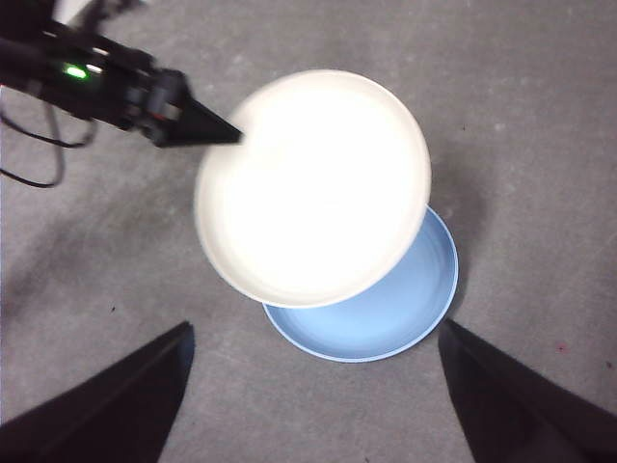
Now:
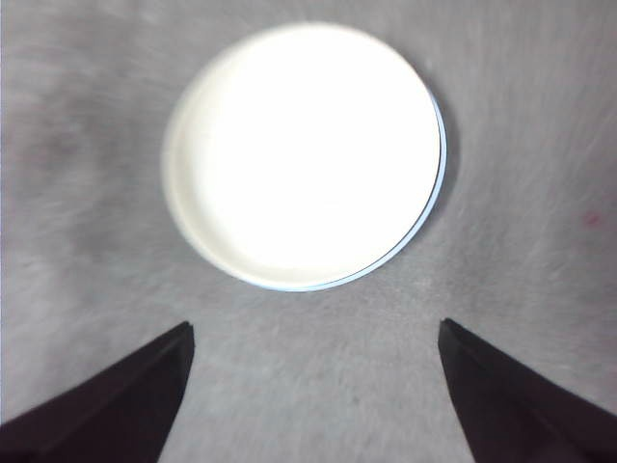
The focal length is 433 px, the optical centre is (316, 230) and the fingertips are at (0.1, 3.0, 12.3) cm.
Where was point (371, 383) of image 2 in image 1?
[381, 448]
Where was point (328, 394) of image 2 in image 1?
[345, 451]
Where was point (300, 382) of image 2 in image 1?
[323, 438]
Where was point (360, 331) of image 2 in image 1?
[377, 405]
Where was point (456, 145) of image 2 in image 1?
[465, 273]
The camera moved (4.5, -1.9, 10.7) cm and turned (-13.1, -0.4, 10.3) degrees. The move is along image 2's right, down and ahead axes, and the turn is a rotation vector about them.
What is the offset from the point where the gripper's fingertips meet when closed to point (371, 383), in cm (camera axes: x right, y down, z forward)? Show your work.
Match in image 1: (381, 448)
Lens distortion: small
Without the rotation = (381, 448) rotated by (13.1, 0.4, -10.3) degrees = (405, 322)
Shift in y = 322 - 383 = -61 px
Pixels from centre = 322 - 230 = 92 px
Depth = (focal length * move down - pixels from centre * move ahead) / shift = (433 * (-1.9) - 92 * 10.7) / (-61) = (-822.7 - 984.4) / (-61) = -1807.1 / (-61) = 29.6 cm
Right of the camera = (x - centre x) * depth / focal length = (371 - 316) * 29.6 / 433 = 3.8 cm
Down from the camera = (y - centre y) * depth / focal length = (383 - 230) * 29.6 / 433 = 10.5 cm
Offset = (right, down, depth) - fingertips = (3.8, 10.5, 29.6) - (0.1, 3.0, 12.3) = (3.7, 7.5, 17.3) cm
If I closed now, would that point be between the fingertips? no
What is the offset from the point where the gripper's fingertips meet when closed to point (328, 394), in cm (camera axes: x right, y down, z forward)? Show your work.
Match in image 1: (345, 451)
Lens distortion: small
Without the rotation = (345, 451) rotated by (13.1, 0.4, -10.3) degrees = (373, 330)
Shift in y = 330 - 394 = -64 px
Pixels from centre = 330 - 230 = 100 px
Depth = (focal length * move down - pixels from centre * move ahead) / shift = (433 * (-1.9) - 100 * 10.7) / (-64) = (-822.7 - 1070) / (-64) = -1892.7 / (-64) = 29.6 cm
Right of the camera = (x - centre x) * depth / focal length = (328 - 316) * 29.6 / 433 = 0.8 cm
Down from the camera = (y - centre y) * depth / focal length = (394 - 230) * 29.6 / 433 = 11.2 cm
Offset = (right, down, depth) - fingertips = (0.8, 11.2, 29.6) - (0.1, 3.0, 12.3) = (0.7, 8.2, 17.3) cm
If I closed now, would that point be between the fingertips? no
